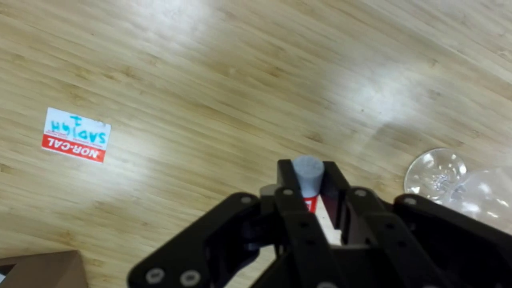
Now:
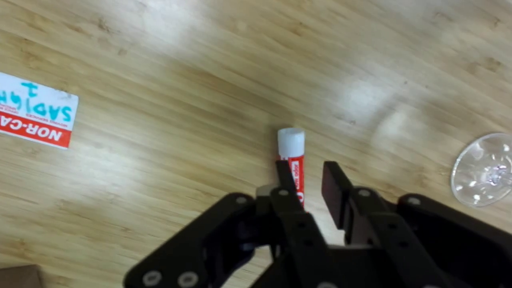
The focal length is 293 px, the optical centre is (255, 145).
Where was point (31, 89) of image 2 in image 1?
[77, 120]
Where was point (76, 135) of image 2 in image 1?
[109, 153]
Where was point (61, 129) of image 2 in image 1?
[97, 148]
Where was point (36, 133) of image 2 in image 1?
[79, 152]
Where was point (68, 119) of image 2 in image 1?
[103, 141]
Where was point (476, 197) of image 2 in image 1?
hidden
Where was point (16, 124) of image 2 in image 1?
[65, 145]
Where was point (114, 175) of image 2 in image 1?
[136, 182]
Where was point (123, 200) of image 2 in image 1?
[143, 201]
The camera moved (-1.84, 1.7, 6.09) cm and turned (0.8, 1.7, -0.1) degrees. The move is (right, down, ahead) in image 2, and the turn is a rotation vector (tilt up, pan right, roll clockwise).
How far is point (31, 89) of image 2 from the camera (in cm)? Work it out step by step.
In image 1: (77, 120)
Lens distortion: small
With the camera's turn undone = (77, 120) rotated by (-0.8, -1.7, 0.1) degrees = (65, 123)
Disparity in x = 65 - 31 = 34 px
Pixels from centre = 65 - 255 = -190 px
Depth = (focal length · move right - pixels from centre · move ahead) / disparity = (293 · (-1.84) - (-190) · 6.09) / 34 = (-539.12 - (-1157.1)) / 34 = 617.98 / 34 = 18.2 cm
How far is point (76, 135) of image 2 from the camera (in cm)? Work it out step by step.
In image 1: (109, 153)
Lens distortion: small
With the camera's turn undone = (109, 153) rotated by (-0.8, -1.7, 0.1) degrees = (98, 157)
Disparity in x = 98 - 76 = 22 px
Pixels from centre = 98 - 255 = -157 px
Depth = (focal length · move right - pixels from centre · move ahead) / disparity = (293 · (-1.84) - (-157) · 6.09) / 22 = (-539.12 - (-956.13)) / 22 = 417.01 / 22 = 19.0 cm
